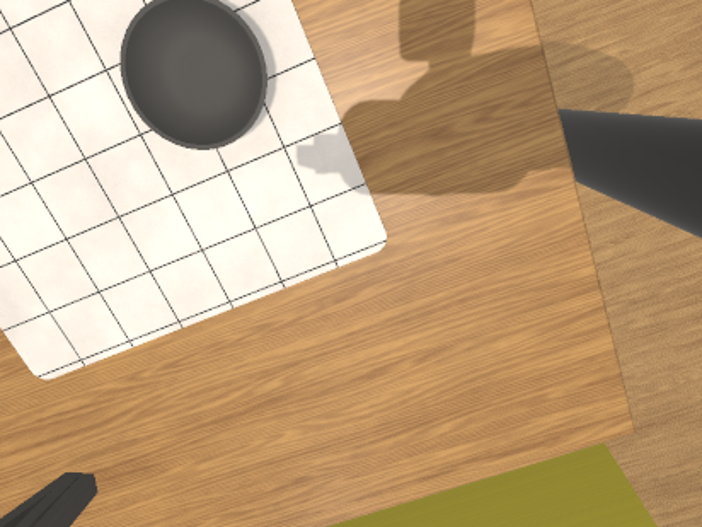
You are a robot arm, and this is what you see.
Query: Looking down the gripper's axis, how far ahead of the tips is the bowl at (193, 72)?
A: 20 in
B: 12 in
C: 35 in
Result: B
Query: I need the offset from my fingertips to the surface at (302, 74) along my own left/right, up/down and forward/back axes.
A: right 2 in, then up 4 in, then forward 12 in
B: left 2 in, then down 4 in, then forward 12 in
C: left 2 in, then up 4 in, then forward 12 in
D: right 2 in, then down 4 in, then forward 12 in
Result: C
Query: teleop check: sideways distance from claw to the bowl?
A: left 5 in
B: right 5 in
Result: A
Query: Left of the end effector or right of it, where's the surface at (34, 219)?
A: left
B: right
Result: A
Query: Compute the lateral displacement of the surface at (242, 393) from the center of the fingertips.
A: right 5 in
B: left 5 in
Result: B
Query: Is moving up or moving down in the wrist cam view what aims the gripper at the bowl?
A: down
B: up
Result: B
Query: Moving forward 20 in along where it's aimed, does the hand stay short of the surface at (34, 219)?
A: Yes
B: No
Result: B
